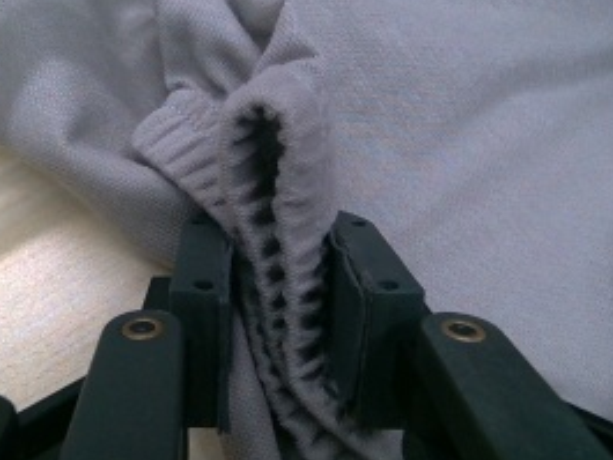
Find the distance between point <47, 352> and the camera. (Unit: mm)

98mm

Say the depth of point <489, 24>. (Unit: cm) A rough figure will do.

14cm

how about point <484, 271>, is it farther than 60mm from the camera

yes

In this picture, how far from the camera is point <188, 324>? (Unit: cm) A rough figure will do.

7cm

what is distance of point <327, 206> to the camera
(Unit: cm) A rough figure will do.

10cm

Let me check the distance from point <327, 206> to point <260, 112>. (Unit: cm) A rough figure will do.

2cm

